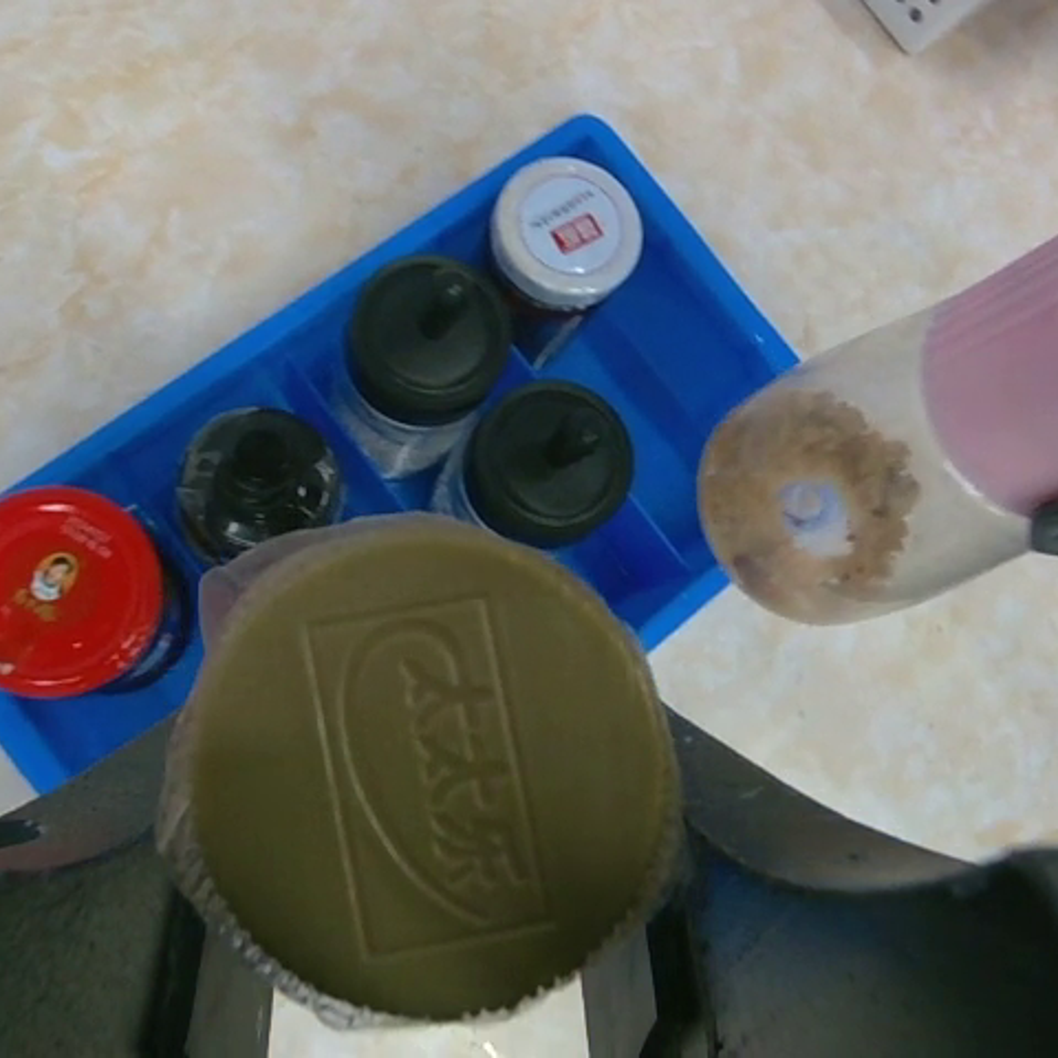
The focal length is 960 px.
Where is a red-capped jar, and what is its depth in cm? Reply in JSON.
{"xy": [67, 618], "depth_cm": 29.3}
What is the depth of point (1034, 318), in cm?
14.8
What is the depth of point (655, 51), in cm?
53.0
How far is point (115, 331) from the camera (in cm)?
45.5
